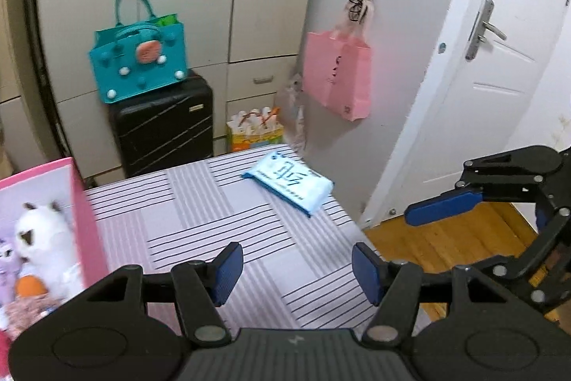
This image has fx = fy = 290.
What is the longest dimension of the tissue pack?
11.4 cm

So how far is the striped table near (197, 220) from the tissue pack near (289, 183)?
14.1 cm

